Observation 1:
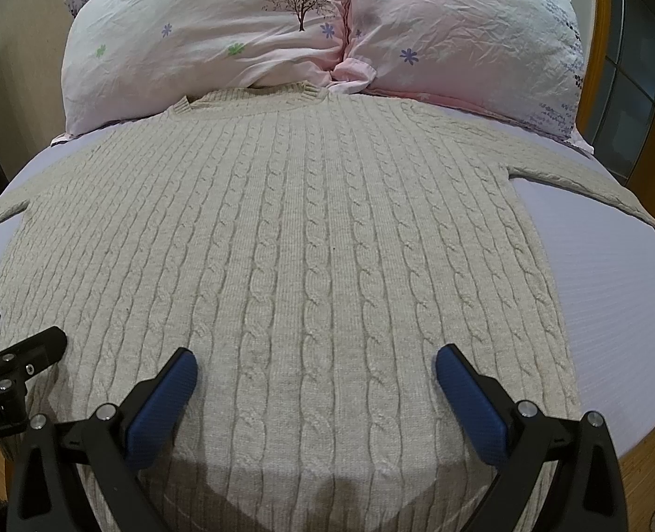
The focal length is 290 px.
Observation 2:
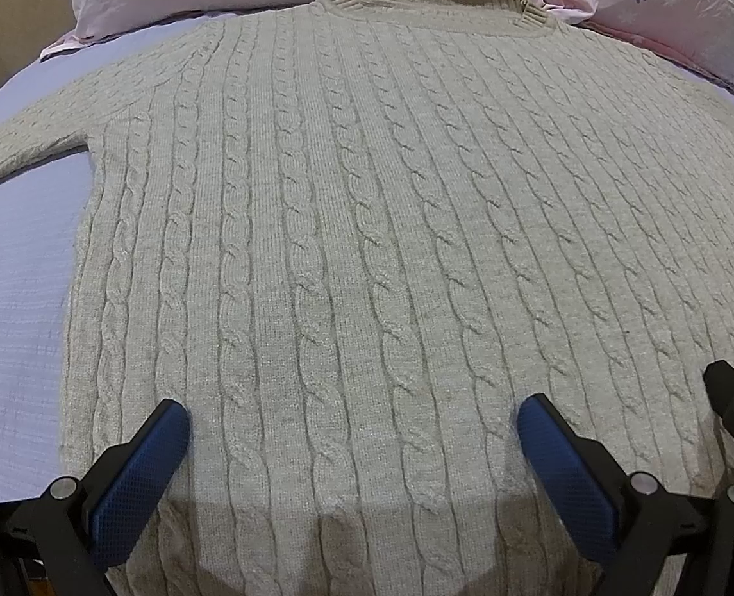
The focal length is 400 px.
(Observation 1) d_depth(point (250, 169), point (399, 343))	8.9cm.
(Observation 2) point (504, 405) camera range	11.4cm.
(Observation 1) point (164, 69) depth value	28.7cm.
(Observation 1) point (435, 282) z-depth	13.7cm.
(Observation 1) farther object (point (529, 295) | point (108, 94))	Point (108, 94).
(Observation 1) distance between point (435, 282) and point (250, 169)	15.5cm.
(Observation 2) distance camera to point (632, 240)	14.9cm.
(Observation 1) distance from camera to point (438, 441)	8.8cm.
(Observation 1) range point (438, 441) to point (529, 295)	9.7cm.
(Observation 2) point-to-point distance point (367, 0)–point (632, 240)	29.7cm.
